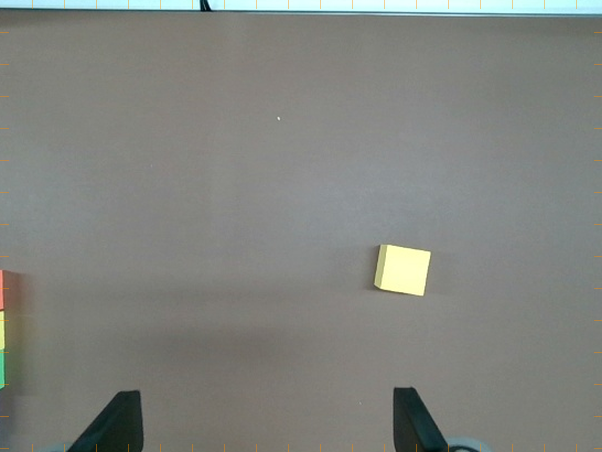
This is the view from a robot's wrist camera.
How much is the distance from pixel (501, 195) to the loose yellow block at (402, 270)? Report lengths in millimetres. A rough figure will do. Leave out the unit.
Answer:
202
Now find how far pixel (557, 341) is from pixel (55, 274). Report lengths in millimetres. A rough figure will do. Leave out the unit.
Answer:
777
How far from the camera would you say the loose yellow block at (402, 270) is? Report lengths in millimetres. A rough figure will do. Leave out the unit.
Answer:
586
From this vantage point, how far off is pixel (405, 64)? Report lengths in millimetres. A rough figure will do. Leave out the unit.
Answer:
652
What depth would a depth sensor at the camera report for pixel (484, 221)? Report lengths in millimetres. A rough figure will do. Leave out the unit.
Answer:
644
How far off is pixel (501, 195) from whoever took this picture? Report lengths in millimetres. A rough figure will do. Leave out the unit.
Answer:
644
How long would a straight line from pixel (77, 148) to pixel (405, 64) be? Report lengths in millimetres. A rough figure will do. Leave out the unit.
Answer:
520
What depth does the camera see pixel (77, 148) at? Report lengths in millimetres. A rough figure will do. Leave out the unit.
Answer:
661
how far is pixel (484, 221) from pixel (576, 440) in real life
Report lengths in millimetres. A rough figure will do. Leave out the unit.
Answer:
357
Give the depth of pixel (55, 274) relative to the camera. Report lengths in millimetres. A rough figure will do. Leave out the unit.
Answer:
657
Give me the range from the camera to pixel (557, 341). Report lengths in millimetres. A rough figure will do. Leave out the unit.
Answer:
636
